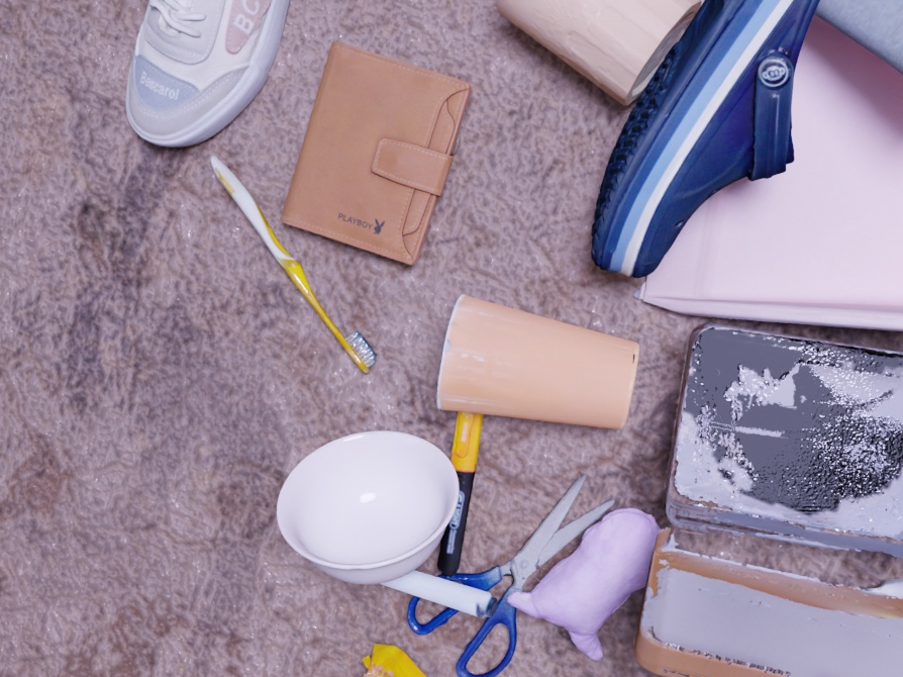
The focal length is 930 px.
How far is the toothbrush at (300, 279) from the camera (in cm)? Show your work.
Edges: (210, 160), (372, 366)
Actual size parallel to the image plane ≈ 18.6 cm
Size in pixels = √((372 − 210)² + (366 − 160)²) = 262 px
Distance from the camera = focal length × actual size ÷ size in pixels = 930 × 18.6 ÷ 262 = 66.0 cm
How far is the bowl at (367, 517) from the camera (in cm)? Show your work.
Edges: (276, 505), (456, 505)
Actual size parallel to the image plane ≈ 12.1 cm
Size in pixels = 456 − 276 = 180 px
Distance from the camera = focal length × actual size ÷ size in pixels = 930 × 12.1 ÷ 180 = 62.5 cm
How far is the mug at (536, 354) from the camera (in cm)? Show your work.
Edges: (442, 350), (635, 383)
Actual size parallel to the image plane ≈ 12.9 cm
Size in pixels = √((635 − 442)² + (383 − 350)²) = 196 px
Distance from the camera = focal length × actual size ÷ size in pixels = 930 × 12.9 ÷ 196 = 61.2 cm
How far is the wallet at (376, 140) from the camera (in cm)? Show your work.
Edges: (403, 62), (347, 244)
Actual size parallel to the image plane ≈ 13.2 cm
Size in pixels = √((403 − 347)² + (244 − 62)²) = 190 px
Distance from the camera = focal length × actual size ÷ size in pixels = 930 × 13.2 ÷ 190 = 64.6 cm
